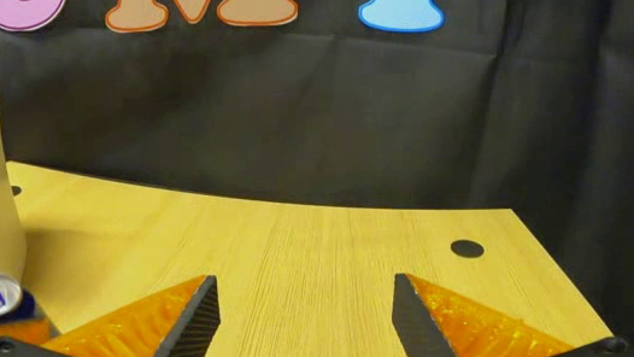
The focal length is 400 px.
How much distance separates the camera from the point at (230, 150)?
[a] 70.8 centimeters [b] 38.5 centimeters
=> [a] 70.8 centimeters
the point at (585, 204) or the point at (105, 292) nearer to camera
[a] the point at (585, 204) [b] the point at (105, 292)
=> [b] the point at (105, 292)
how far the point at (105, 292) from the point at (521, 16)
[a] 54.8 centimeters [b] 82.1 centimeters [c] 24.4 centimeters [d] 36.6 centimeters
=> [b] 82.1 centimeters
